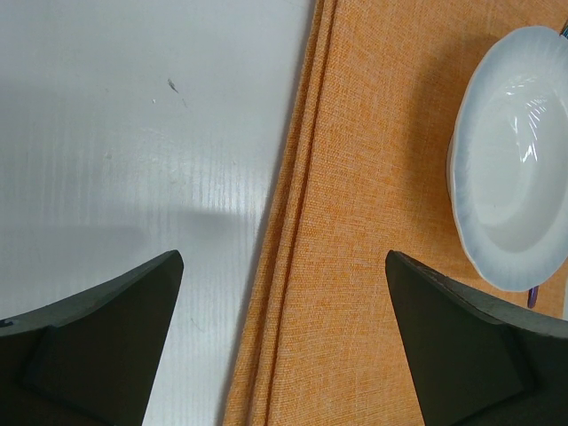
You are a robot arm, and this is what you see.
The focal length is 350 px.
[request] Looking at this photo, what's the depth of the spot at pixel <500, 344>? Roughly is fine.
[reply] 7 centimetres.
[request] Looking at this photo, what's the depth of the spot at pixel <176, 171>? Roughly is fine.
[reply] 19 centimetres.
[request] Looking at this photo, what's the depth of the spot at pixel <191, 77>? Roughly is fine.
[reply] 19 centimetres.
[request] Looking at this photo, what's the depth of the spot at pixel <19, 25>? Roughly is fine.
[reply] 15 centimetres.
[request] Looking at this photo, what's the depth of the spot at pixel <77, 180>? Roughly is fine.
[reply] 17 centimetres.
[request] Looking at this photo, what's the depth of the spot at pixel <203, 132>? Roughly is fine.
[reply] 19 centimetres.
